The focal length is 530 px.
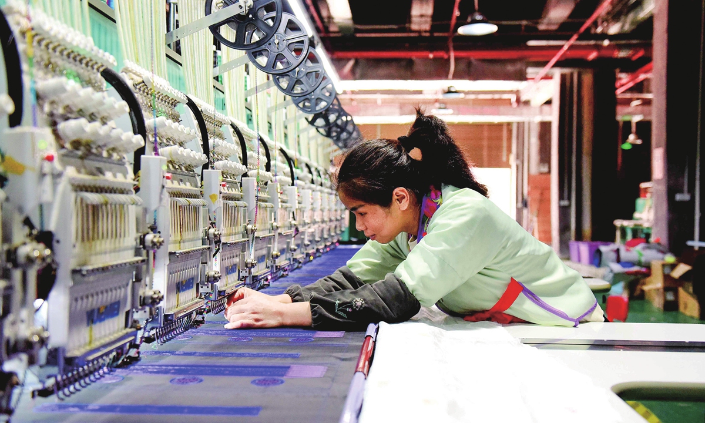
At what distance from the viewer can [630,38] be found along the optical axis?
774 cm

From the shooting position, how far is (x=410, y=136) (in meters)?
1.82

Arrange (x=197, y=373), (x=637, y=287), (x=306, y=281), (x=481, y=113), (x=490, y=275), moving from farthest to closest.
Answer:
(x=481, y=113)
(x=637, y=287)
(x=306, y=281)
(x=490, y=275)
(x=197, y=373)

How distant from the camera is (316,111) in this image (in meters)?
4.34

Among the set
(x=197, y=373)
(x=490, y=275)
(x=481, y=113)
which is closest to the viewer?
(x=197, y=373)

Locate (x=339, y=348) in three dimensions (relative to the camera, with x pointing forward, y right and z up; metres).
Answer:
(1.44, -0.04, -0.37)

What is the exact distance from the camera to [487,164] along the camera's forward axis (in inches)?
546

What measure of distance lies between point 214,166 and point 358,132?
4.54 meters

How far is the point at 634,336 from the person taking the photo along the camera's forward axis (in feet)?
5.53

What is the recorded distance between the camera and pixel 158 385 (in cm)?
114

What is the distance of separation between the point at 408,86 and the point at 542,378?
875 centimetres

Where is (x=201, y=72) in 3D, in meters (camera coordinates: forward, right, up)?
(2.39, -0.68, 0.62)

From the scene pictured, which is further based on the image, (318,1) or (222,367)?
(318,1)

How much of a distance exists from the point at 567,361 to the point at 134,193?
4.00 ft

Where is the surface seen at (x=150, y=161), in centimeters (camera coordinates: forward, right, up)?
(137, -52, 13)

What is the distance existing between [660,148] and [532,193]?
19.0 feet

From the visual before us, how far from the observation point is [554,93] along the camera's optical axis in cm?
964

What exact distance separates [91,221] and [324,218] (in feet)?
13.0

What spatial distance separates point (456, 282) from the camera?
160cm

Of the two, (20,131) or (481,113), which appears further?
(481,113)

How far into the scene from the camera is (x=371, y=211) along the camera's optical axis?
68.7 inches

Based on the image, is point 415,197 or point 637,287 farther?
point 637,287

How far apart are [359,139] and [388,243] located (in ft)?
1.38
